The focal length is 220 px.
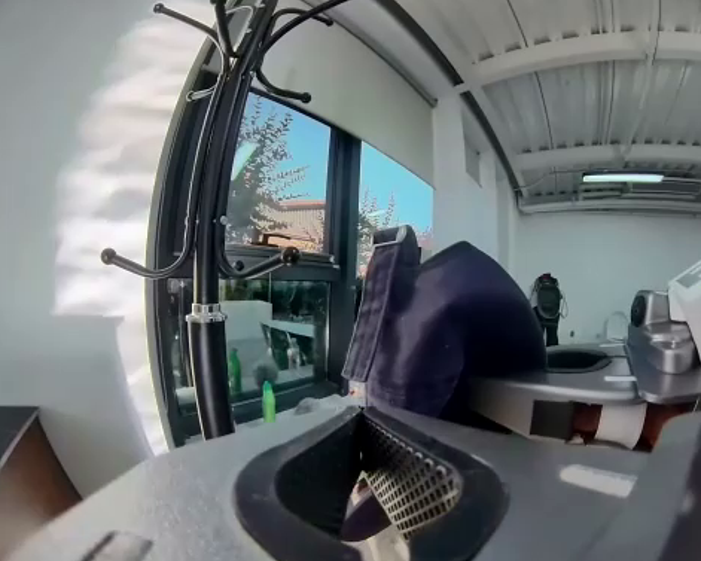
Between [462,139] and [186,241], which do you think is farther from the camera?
[462,139]

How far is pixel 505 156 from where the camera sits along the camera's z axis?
7.839ft

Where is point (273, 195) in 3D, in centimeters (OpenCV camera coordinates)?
(-32.7, -36.4, 91.0)

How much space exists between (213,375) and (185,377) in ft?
2.426

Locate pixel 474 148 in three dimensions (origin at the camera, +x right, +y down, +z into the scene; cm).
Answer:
(136.0, -150.8, 215.6)

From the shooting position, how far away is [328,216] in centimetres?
107.6

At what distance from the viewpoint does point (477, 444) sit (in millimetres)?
58

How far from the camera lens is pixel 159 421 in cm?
36.7

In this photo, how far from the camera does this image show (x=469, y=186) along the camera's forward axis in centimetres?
200.8

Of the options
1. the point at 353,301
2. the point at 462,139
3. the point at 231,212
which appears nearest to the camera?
the point at 231,212

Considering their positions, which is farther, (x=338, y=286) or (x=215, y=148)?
(x=338, y=286)

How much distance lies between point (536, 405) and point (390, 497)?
0.081 m

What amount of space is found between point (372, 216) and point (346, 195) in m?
0.245

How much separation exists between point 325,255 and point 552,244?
4.115m

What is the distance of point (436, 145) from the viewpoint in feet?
5.171

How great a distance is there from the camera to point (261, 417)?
0.792 metres

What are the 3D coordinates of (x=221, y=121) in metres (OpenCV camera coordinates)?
(-0.179, -0.225, 0.257)

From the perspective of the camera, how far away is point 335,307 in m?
1.107

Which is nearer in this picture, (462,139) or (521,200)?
(462,139)

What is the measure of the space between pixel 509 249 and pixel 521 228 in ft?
3.180

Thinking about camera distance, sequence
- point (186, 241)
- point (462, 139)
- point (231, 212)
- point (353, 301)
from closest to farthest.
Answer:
1. point (186, 241)
2. point (231, 212)
3. point (353, 301)
4. point (462, 139)

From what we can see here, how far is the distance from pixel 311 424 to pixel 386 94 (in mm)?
1625

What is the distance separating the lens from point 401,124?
1.256m
